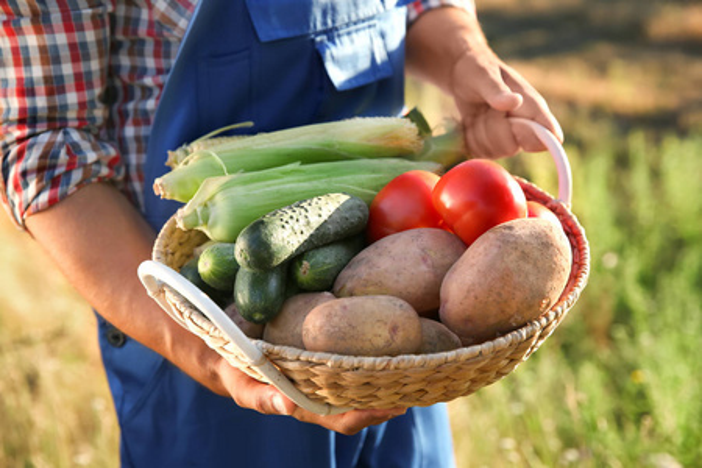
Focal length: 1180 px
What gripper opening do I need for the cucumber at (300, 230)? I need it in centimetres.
3.9 cm
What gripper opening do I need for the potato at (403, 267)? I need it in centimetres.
6.7 cm
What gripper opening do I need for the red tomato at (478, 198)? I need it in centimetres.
7.4 cm
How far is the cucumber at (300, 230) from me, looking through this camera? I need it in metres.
0.951 m
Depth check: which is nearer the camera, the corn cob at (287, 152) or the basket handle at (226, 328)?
the basket handle
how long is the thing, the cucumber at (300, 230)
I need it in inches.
4.4 in
